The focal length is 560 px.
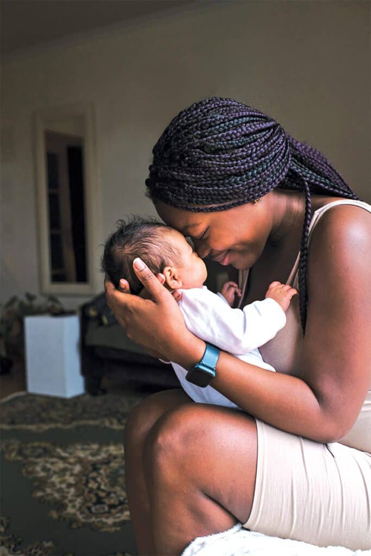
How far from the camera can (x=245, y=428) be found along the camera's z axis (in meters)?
1.00

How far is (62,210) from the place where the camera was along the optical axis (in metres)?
5.29

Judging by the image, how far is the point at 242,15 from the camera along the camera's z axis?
13.7 ft

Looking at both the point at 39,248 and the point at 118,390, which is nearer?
the point at 118,390

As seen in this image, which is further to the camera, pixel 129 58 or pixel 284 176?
pixel 129 58

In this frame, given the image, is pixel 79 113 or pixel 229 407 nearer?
pixel 229 407

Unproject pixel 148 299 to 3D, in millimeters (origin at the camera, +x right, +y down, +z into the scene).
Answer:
(-76, 44, 1158)

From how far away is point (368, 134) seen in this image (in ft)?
12.2

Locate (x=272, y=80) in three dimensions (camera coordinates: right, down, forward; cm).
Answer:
(63, -143, 410)

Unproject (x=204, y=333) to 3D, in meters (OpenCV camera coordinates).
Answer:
(0.04, 0.11, 1.11)

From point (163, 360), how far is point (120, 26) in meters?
4.25

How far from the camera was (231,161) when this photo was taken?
1098mm

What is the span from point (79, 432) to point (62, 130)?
309 centimetres

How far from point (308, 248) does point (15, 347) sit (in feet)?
15.0

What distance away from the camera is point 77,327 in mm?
4172

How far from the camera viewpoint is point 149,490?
1.03 m

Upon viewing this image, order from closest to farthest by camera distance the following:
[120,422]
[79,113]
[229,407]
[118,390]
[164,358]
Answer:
[229,407] < [164,358] < [120,422] < [118,390] < [79,113]

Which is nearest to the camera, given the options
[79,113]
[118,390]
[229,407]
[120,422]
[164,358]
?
[229,407]

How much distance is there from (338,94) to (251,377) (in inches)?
130

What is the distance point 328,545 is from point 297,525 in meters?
0.07

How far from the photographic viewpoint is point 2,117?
224 inches

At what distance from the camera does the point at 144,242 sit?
126cm

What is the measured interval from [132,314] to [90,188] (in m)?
4.11
